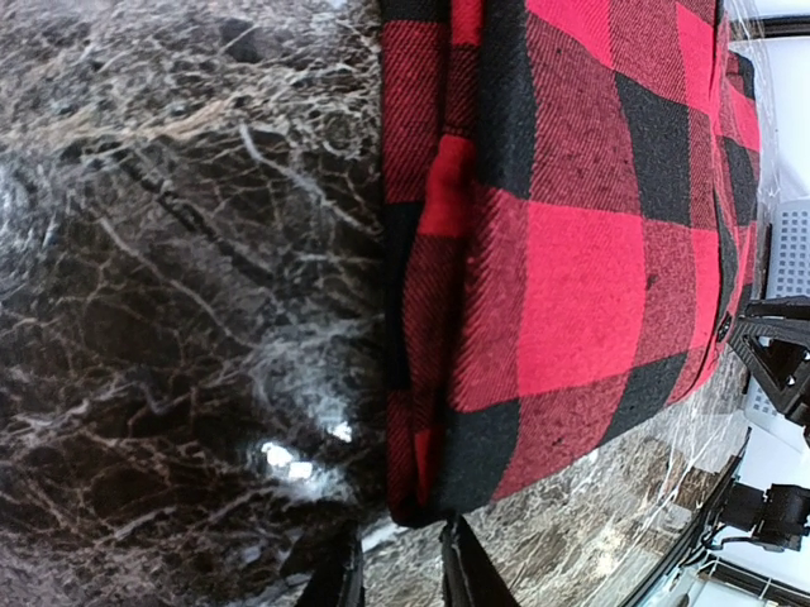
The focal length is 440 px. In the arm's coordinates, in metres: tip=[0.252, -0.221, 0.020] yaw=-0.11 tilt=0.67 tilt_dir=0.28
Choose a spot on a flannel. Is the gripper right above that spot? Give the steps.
Flannel: at (572, 142)
Where the gripper would land: (401, 532)
Error right in the picture ~ 0.034 m
Error up in the picture ~ 0.088 m
Picture right, in the arm's axes = (cos(yaw), sin(yaw)) = (cos(-0.11), sin(-0.11)) = (0.994, -0.110)
Picture up, in the arm's axes = (-sin(yaw), cos(yaw)) = (0.110, 0.994)
Move = error right * picture right + error up * picture up = 0.034 * (0.994, -0.110) + 0.088 * (0.110, 0.994) = (0.043, 0.084) m
Goal = tip + move = (0.252, -0.221) + (0.043, 0.084) = (0.295, -0.137) m
Length of the move = sqrt(0.043**2 + 0.084**2) = 0.094 m
Lined up (within 0.02 m)? 0.094 >= 0.02, so no
